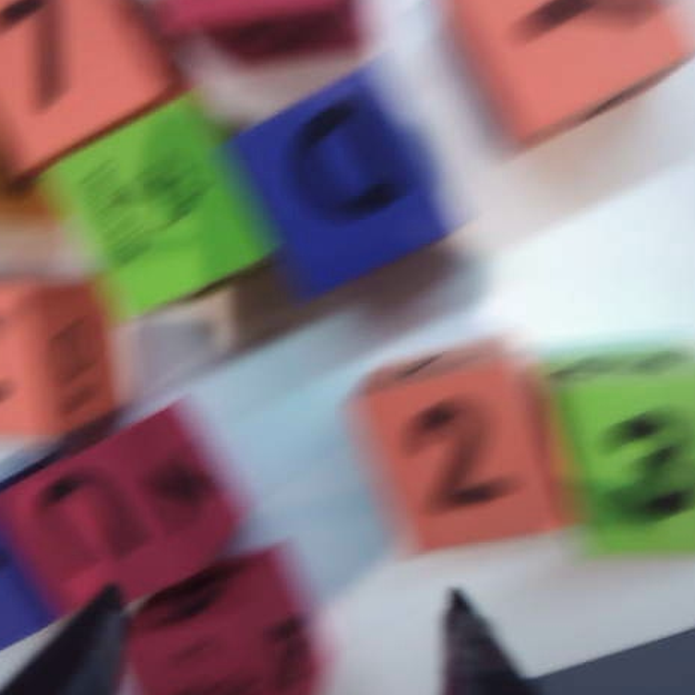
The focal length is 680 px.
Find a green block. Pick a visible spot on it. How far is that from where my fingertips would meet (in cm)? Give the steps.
Where the fingertips would meet: at (281, 613), depth ≈ 9.5 cm
Green block: at (157, 198), depth ≈ 19.3 cm
Ahead = object depth − fingertip depth = 19.3 − 9.5 = 9.8 cm
Right of the fingertips ≈ -4.5 cm
Down from the fingertips ≈ -7.9 cm
Total distance = √(ahead² + right² + down²) = √(9.8² + (-4.5)² + (-7.9)²) = 13.4 cm
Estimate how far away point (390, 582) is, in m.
0.252
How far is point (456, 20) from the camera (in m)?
0.177
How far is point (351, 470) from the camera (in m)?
0.248
